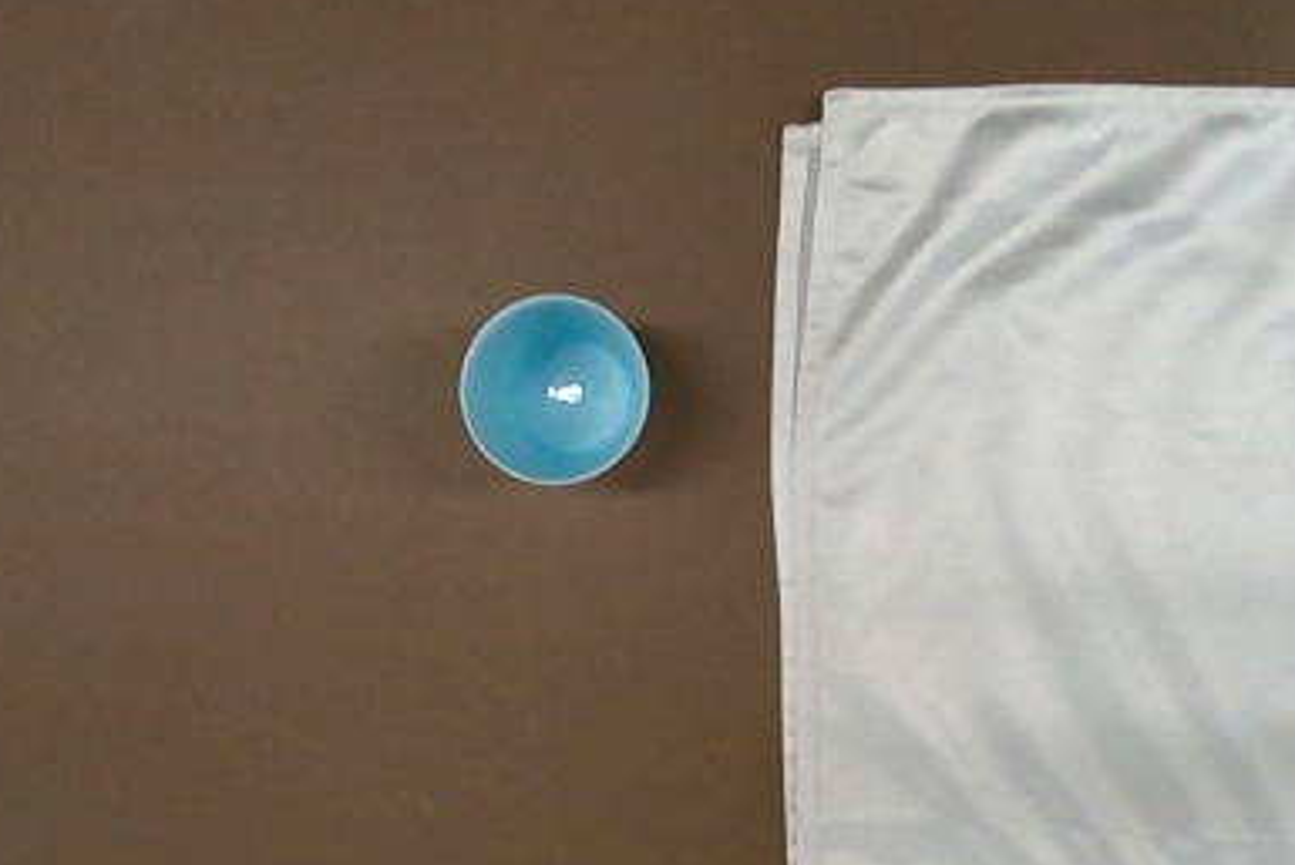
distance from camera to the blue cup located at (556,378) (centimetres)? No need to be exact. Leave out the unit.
57
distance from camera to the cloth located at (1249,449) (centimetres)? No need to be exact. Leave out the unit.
60
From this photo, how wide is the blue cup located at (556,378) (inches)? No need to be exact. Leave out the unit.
3
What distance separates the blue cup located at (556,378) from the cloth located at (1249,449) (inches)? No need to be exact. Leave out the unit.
13
